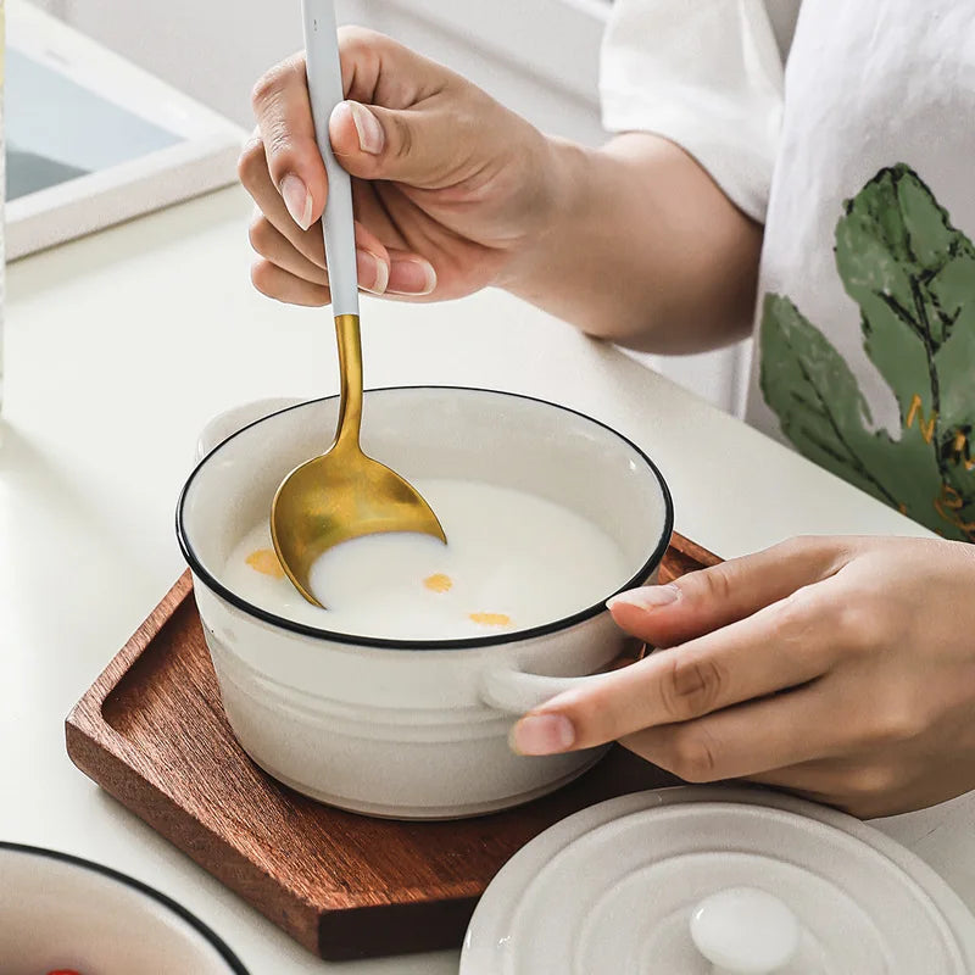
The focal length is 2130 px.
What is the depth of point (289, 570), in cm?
60.2
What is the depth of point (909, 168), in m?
0.77
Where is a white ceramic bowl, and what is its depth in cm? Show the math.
Pixel: (411, 686)
Edges: (261, 763), (590, 419)
Size in the image = √((590 − 261)² + (763 − 419)²) = 476 px
True size ≈ 12.6 cm
Depth = focal length × true size ÷ size in the image = 2130 × 12.6 ÷ 476 = 56.4 cm
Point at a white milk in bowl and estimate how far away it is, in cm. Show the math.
Pixel: (451, 578)
Edges: (232, 589), (623, 552)
Size in the image = √((623 − 232)² + (589 − 552)²) = 393 px
True size ≈ 11.3 cm
Depth = focal length × true size ÷ size in the image = 2130 × 11.3 ÷ 393 = 61.2 cm
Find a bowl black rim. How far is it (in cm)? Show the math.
Pixel: (424, 644)
Edges: (187, 560), (673, 530)
Size in the image = √((673 − 187)² + (560 − 530)²) = 487 px
True size ≈ 12.4 cm
Depth = focal length × true size ÷ size in the image = 2130 × 12.4 ÷ 487 = 54.2 cm
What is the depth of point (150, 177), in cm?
91.1
